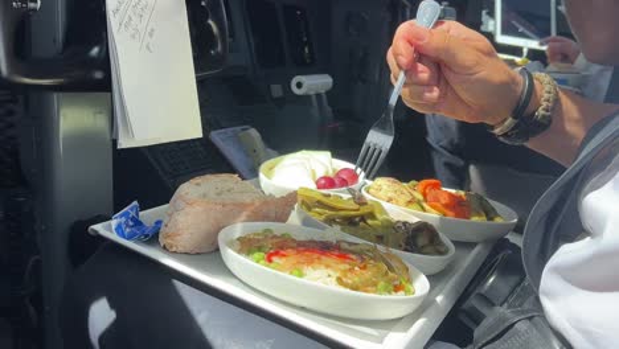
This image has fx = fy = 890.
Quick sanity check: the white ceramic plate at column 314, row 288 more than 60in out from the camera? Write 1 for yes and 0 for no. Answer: 0
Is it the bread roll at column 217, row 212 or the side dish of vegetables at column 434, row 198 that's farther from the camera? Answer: The side dish of vegetables.
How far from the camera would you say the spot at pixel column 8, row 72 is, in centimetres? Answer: 67cm.
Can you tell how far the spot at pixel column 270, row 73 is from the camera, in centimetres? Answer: 112cm.
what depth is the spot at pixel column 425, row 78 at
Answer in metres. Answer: 0.86m.
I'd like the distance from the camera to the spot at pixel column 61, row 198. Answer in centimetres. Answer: 86cm.
